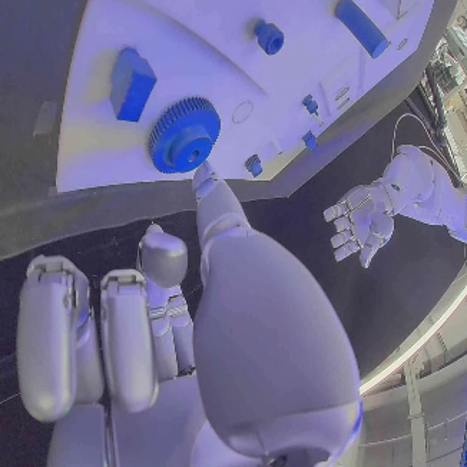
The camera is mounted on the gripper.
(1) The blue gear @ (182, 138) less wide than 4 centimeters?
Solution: No
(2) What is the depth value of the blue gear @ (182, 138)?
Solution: 12.7 centimeters
